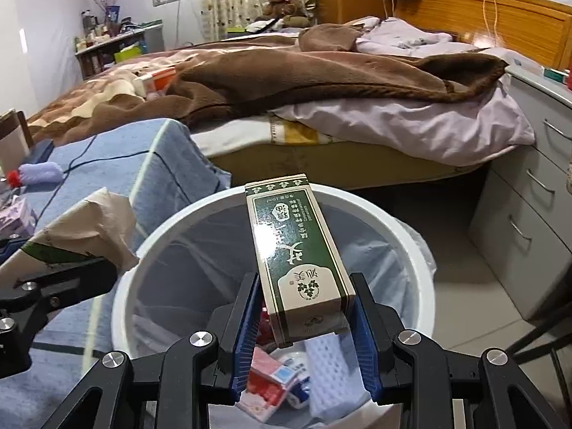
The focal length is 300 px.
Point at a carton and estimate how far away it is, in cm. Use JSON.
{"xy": [305, 281], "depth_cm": 10.0}
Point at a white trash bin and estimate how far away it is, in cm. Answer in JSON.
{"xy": [195, 259], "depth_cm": 28.2}
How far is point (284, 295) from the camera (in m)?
0.096
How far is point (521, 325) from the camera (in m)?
0.607
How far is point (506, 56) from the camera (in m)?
0.679
